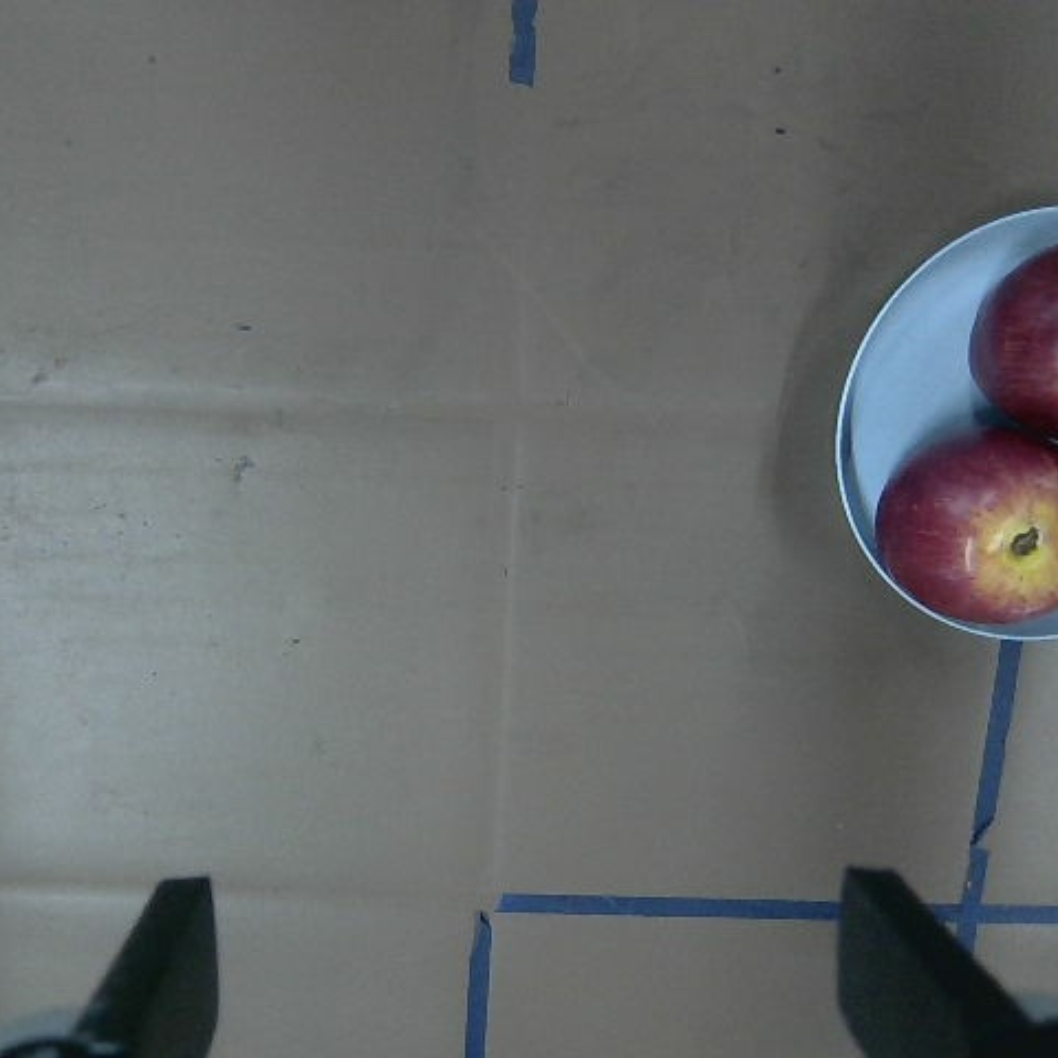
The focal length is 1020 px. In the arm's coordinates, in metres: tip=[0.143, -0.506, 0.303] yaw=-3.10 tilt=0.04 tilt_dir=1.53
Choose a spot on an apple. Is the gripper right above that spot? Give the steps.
Apple: pixel (992, 516)
Where the gripper would land: (477, 566)
Error right in the picture ≈ 0.195 m
Error up in the picture ≈ 0.029 m
Picture right, in the arm's axes = (cos(yaw), sin(yaw)) = (cos(-3.10), sin(-3.10)) = (-0.999, -0.042)
Picture up, in the arm's axes = (-sin(yaw), cos(yaw)) = (0.042, -0.999)
Move = error right · picture right + error up · picture up = 0.195 · (-0.999, -0.042) + 0.029 · (0.042, -0.999) = (-0.194, -0.037) m
New position = tip + move = (0.143, -0.506) + (-0.194, -0.037) = (-0.051, -0.543) m
Distance to move = √((-0.194)² + (-0.037)²) = 0.197 m
Lined up (within 0.02 m)? 0.197 ≥ 0.02, so no
